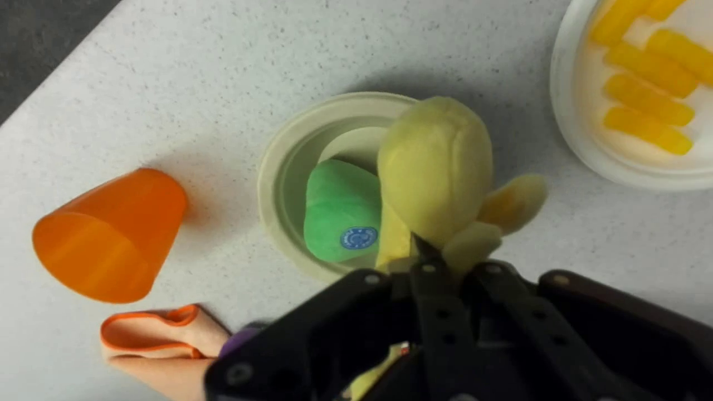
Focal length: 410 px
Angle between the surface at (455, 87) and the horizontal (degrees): 0
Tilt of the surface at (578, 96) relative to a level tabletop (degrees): 44
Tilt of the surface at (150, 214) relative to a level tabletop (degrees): 79
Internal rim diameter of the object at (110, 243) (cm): 7.2
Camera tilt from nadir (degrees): 34
